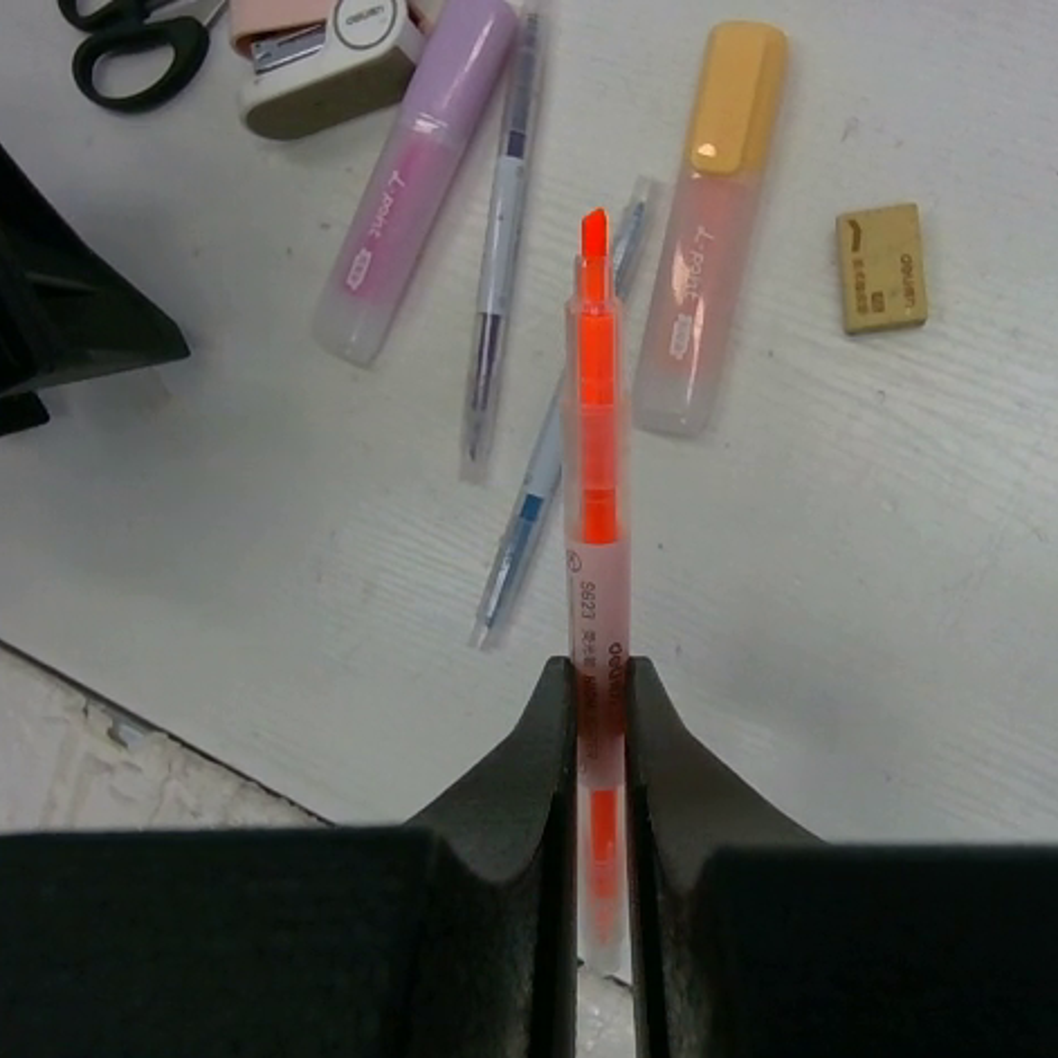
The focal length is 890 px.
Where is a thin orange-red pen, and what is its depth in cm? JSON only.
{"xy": [598, 526], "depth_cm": 12.8}
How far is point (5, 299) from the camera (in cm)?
20.8
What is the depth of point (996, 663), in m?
0.250
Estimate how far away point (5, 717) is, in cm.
32.6
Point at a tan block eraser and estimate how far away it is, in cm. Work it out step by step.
Location: (881, 252)
Edge pixels: (876, 210), (886, 329)
Apparent span = sqrt((886 - 876)^2 + (329 - 210)^2) = 119 px
Real span ≈ 3.3 cm
Depth = focal length * real span / apparent span = 890 * 3.3 / 119 = 24.7 cm
